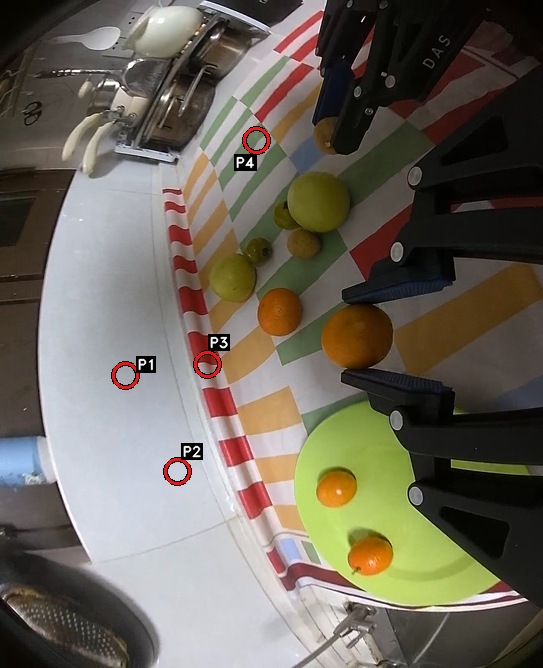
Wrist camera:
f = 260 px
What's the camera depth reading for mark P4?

It's 26.5 cm away.

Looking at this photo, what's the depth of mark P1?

Mark P1 sits about 27.1 cm away.

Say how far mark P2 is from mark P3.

I get 14.4 cm.

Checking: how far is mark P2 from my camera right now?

About 25.8 cm from the camera.

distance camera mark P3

The depth is 32.2 cm.

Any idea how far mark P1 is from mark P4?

I get 34.5 cm.

